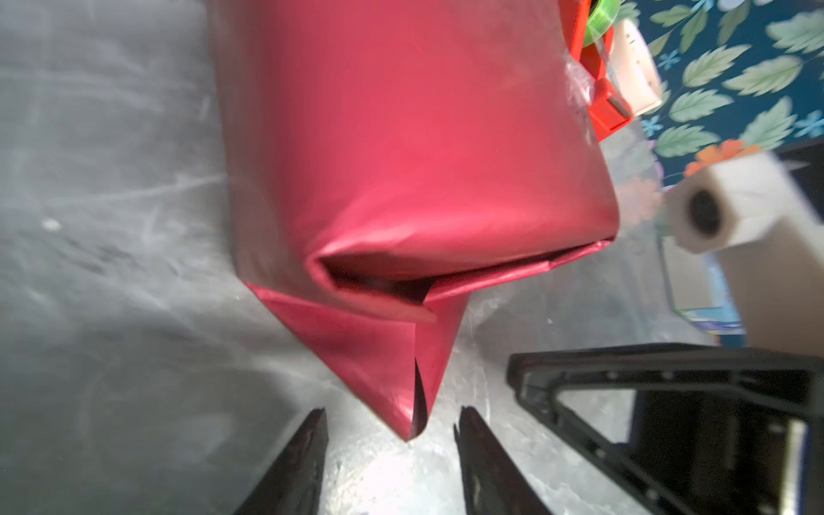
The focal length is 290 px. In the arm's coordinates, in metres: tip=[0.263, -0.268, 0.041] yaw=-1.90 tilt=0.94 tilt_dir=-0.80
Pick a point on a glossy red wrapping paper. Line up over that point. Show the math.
Glossy red wrapping paper: pixel (419, 179)
Going straight down, the gripper lands at: (353, 415)
Offset right in the picture ≈ -0.024 m (measured in the arm's xy plane; from this camera angle, the point appears right of the landing spot)
Offset up in the picture ≈ 0.052 m
Picture right, in the arm's axes = (cos(yaw), sin(yaw)) = (cos(-1.90), sin(-1.90)) = (-0.323, -0.946)
Picture up, in the arm's axes = (-sin(yaw), cos(yaw)) = (0.946, -0.323)
Move = offset right × picture right + offset up × picture up = -0.024 × (-0.323, -0.946) + 0.052 × (0.946, -0.323) = (0.057, 0.006) m
Goal = tip + move = (0.263, -0.268) + (0.057, 0.006) = (0.320, -0.262) m
Length of the move = √(0.057² + 0.006²) = 0.057 m
Lined up already (within 0.02 m)? 0.057 ≥ 0.02, so no
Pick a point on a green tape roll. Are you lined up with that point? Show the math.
Green tape roll: pixel (596, 29)
Going straight down, the gripper lands at: (353, 415)
Offset right in the picture ≈ 0.153 m
Offset up in the picture ≈ 0.244 m
Picture right, in the arm's axes = (cos(yaw), sin(yaw)) = (cos(-1.90), sin(-1.90)) = (-0.323, -0.946)
Picture up, in the arm's axes = (-sin(yaw), cos(yaw)) = (0.946, -0.323)
Move = offset right × picture right + offset up × picture up = 0.153 × (-0.323, -0.946) + 0.244 × (0.946, -0.323) = (0.181, -0.224) m
Goal = tip + move = (0.263, -0.268) + (0.181, -0.224) = (0.444, -0.492) m
Length of the move = √(0.181² + (-0.224)²) = 0.288 m
Lined up (within 0.02 m)? 0.288 ≥ 0.02, so no
